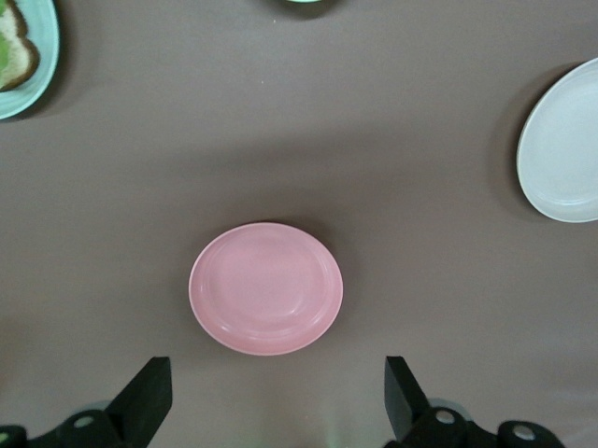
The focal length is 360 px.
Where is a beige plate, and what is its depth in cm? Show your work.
Location: (564, 144)
Endpoints: (556, 81), (556, 220)
Size in pixels = 220 - 81 = 139 px
True size: about 17.3 cm
Distance = focal length * true size / size in pixels = 360 * 17.3 / 139 = 44.8 cm
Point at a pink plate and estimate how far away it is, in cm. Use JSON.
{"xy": [265, 287], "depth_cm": 49.0}
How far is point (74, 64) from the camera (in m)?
0.377
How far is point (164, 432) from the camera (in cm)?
57.9
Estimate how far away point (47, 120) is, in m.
0.396
